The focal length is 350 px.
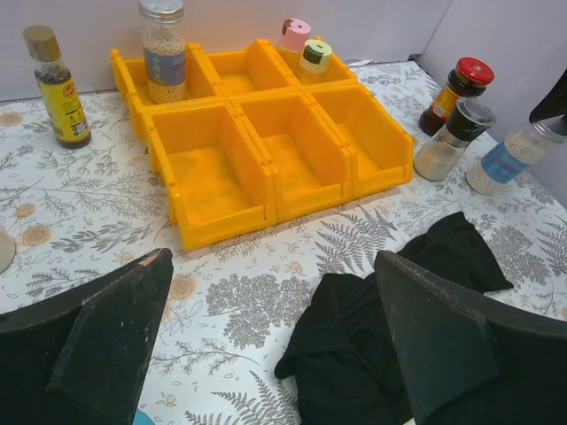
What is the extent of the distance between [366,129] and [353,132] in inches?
1.31

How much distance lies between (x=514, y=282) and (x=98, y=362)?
58.2 cm

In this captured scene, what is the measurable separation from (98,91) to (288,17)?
1.179 feet

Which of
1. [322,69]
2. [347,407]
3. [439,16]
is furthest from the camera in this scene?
[439,16]

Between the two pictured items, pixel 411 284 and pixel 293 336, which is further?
pixel 293 336

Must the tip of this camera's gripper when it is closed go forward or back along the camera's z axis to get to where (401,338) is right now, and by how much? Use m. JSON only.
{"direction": "back", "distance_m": 0.030}

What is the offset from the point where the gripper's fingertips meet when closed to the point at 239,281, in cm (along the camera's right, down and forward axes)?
(-4.3, 6.0, 26.6)

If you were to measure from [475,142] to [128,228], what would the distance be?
0.66 m

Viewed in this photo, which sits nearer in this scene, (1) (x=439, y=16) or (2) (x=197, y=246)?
(2) (x=197, y=246)

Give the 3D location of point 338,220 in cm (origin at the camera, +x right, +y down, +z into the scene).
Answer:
(9.0, 0.6, 50.2)

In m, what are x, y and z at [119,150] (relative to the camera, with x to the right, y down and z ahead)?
(-0.222, -0.092, 0.488)

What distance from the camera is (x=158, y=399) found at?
328 mm

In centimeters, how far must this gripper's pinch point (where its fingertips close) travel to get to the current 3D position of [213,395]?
25.7

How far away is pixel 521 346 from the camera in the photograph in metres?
0.06

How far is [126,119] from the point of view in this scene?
52.3 cm

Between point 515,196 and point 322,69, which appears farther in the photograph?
point 515,196

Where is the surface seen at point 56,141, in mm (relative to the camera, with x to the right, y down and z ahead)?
(-304, -103, 474)

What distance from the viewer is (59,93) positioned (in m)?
0.40

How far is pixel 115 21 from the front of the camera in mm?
505

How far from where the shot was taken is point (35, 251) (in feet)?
1.26

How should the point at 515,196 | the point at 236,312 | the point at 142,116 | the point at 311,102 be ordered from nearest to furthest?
the point at 236,312
the point at 142,116
the point at 311,102
the point at 515,196

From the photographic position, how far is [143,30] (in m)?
0.47

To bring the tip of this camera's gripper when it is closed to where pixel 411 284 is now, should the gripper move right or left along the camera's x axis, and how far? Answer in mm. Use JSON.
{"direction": "right", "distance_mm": 44}

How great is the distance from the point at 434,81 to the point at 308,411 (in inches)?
30.10

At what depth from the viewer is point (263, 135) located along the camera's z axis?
0.56 meters

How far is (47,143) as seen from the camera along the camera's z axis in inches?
18.45

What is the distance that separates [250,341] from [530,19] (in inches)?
30.44
